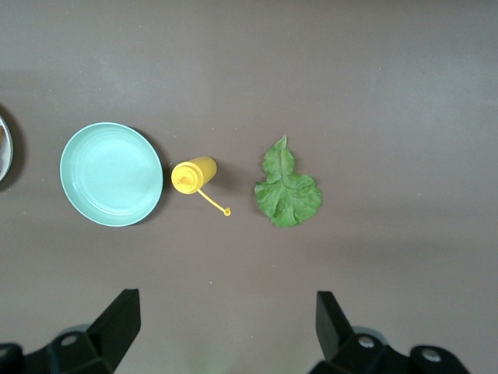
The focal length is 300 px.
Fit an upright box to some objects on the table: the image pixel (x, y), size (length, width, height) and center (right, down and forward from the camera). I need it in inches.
1. yellow squeeze bottle: [189, 177], [3.8, 1.9, 6.1], [-2.7, -0.2, 19.9] in
2. green leaf: [288, 198], [6.0, 4.3, 0.7], [2.5, 0.1, 22.4] in
3. turquoise plate: [110, 174], [7.6, 7.6, 0.8], [-10.3, -0.9, 22.8] in

